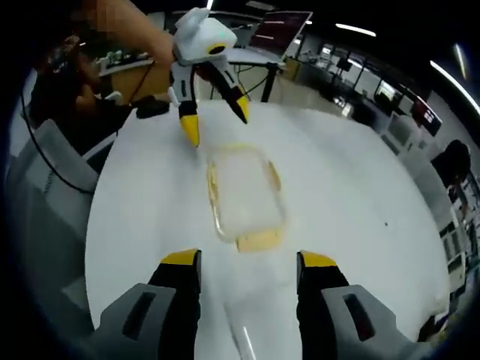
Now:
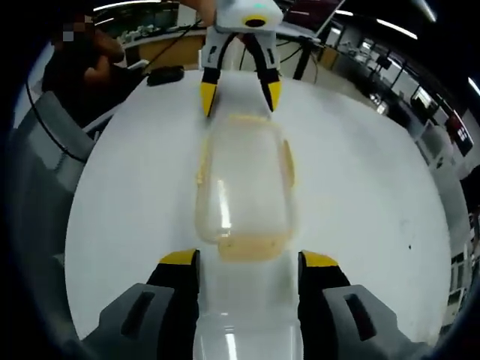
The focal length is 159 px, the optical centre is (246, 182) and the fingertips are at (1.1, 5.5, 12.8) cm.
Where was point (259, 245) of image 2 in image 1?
[266, 236]
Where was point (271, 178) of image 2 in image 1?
[262, 190]
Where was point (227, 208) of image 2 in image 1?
[236, 216]
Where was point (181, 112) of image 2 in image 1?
[171, 141]
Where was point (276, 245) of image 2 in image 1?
[278, 236]
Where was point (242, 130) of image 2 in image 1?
[234, 157]
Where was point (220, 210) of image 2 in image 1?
[232, 217]
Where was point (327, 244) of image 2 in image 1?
[321, 240]
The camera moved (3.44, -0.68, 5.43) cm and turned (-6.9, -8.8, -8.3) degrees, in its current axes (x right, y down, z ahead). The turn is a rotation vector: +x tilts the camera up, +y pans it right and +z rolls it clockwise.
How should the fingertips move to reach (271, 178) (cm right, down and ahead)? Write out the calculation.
In image 1: (262, 190)
Lens distortion: small
Without the rotation = (262, 190) rotated by (6.9, 8.8, 8.3) degrees = (287, 175)
Shift in x = 287 − 271 = 16 px
Pixels from centre = 287 − 246 = 41 px
Depth = (focal length × move right − pixels from centre × move ahead) ÷ shift = (159 × 3.44 − 41 × 5.43) ÷ 16 = (546.96 − 222.63) ÷ 16 = 324.33 ÷ 16 = 20.3 cm
Right of the camera = (x − centre x) × depth ÷ focal length = (271 − 246) × 20.3 ÷ 159 = 3.2 cm
Down from the camera = (y − centre y) × depth ÷ focal length = (178 − 182) × 20.3 ÷ 159 = -0.5 cm
Offset = (right, down, depth) − fingertips = (3.2, -0.5, 20.3) − (1.1, 5.5, 12.8) = (2.1, -6.0, 7.5) cm
Between the fingers? no
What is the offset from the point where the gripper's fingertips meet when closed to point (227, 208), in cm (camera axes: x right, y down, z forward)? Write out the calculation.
In image 1: (236, 216)
Lens distortion: small
Without the rotation = (236, 216) rotated by (6.9, 8.8, 8.3) degrees = (257, 196)
Shift in x = 257 − 227 = 30 px
Pixels from centre = 257 − 246 = 11 px
Depth = (focal length × move right − pixels from centre × move ahead) ÷ shift = (159 × 3.44 − 11 × 5.43) ÷ 30 = (546.96 − 59.73) ÷ 30 = 487.23 ÷ 30 = 16.2 cm
Right of the camera = (x − centre x) × depth ÷ focal length = (227 − 246) × 16.2 ÷ 159 = -1.9 cm
Down from the camera = (y − centre y) × depth ÷ focal length = (208 − 182) × 16.2 ÷ 159 = 2.6 cm
Offset = (right, down, depth) − fingertips = (-1.9, 2.6, 16.2) − (1.1, 5.5, 12.8) = (-3.0, -2.9, 3.4) cm
Between the fingers? no
